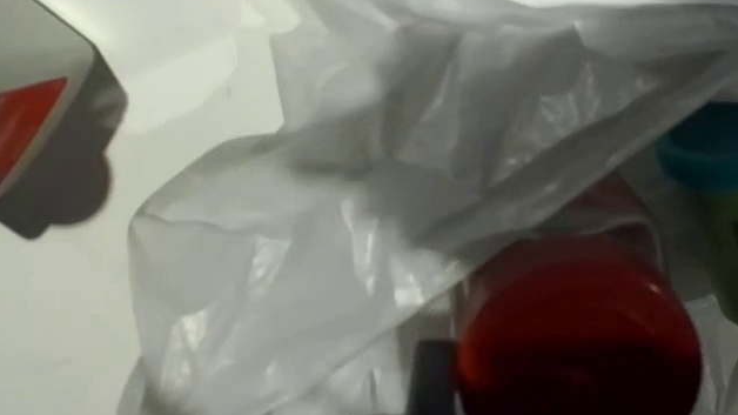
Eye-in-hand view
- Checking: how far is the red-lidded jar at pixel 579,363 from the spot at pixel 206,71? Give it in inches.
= 6.0
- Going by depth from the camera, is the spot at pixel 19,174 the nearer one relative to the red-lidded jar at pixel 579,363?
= No
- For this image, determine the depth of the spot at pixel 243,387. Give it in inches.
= 7.1
